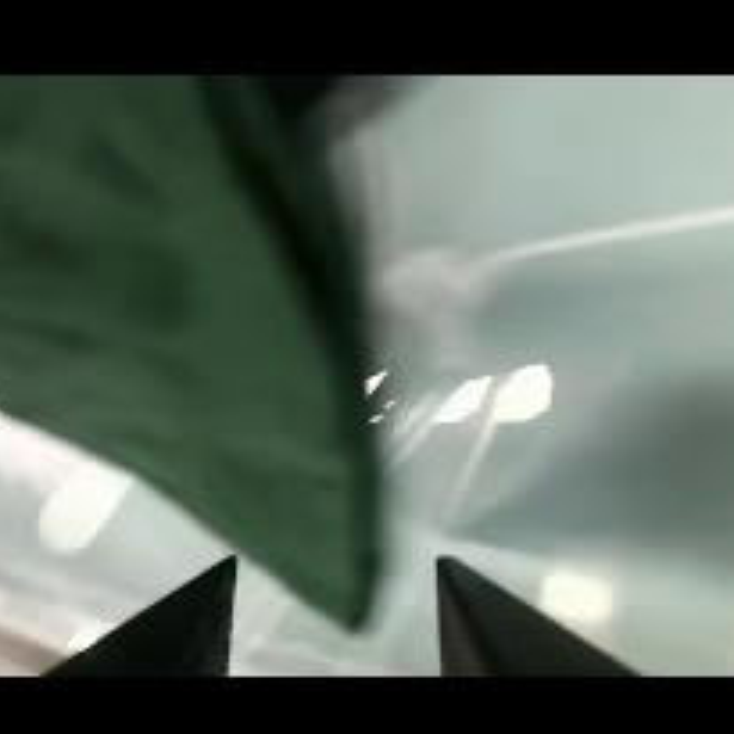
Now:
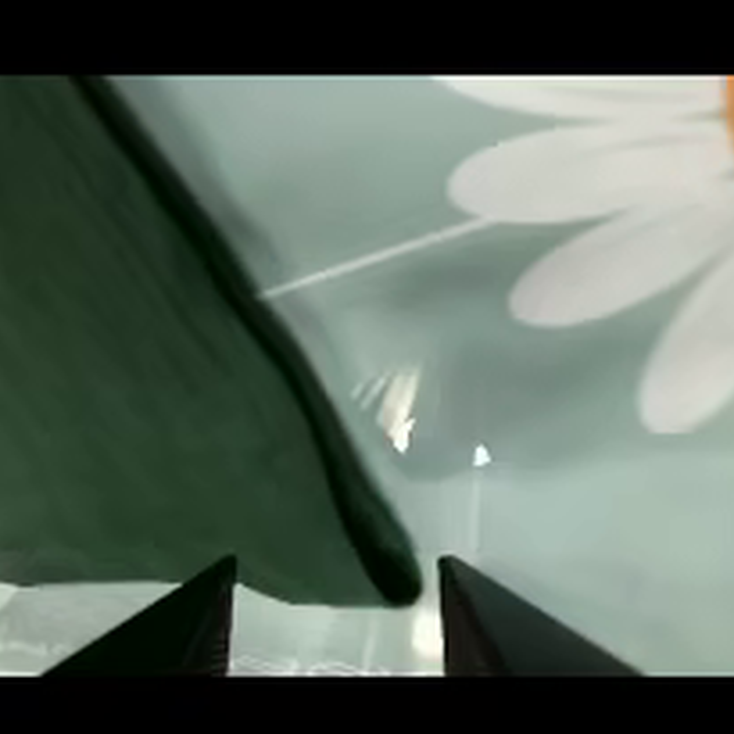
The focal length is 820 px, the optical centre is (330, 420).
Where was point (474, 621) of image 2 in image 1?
on the gripper
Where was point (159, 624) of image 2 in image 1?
on the gripper
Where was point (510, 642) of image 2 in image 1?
on the gripper
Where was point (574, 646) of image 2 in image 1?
on the gripper
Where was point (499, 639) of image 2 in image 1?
on the gripper
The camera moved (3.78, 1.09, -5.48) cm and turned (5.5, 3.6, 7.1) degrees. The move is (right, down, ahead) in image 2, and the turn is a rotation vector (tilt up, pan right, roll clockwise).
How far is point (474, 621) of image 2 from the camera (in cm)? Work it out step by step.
In image 1: it moves with the camera, so can't triangulate
Depth by eye ≈ 16.2 cm
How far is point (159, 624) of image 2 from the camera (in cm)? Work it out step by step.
In image 1: it moves with the camera, so can't triangulate
Depth by eye ≈ 15.0 cm
